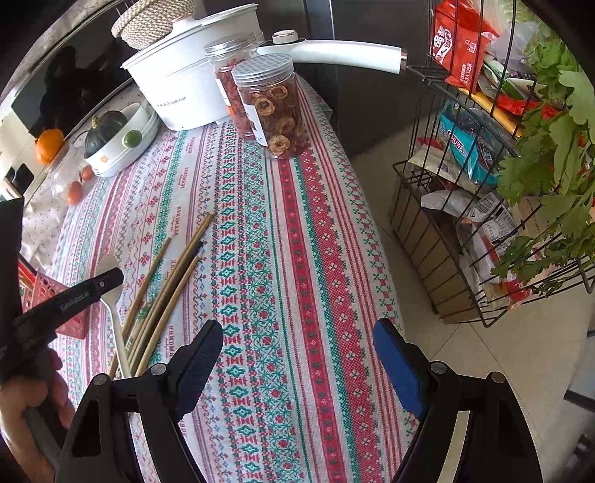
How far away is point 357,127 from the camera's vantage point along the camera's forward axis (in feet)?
1.649

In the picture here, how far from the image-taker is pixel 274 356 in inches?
6.72

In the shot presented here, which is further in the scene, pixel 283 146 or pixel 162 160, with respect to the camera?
pixel 162 160

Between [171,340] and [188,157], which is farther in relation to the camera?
[188,157]

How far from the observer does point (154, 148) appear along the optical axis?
0.313 metres

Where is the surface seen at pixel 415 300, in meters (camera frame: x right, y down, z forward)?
(0.257, 0.086, 0.454)

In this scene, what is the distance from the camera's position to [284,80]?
15.9 cm

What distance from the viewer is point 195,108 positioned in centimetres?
25.6

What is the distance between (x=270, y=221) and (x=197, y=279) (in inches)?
3.65

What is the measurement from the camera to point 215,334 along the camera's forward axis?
0.102 meters

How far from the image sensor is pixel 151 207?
258 millimetres

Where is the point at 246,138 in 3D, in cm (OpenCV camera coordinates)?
(-7.1, -16.8, 27.4)

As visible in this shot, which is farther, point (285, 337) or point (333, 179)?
point (333, 179)

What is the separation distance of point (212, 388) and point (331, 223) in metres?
0.183

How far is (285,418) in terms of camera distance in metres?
0.148

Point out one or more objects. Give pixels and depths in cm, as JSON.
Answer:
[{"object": "blue snack packet", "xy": [461, 145], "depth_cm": 18.0}]

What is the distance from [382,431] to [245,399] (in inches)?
4.43

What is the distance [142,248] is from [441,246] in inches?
16.40
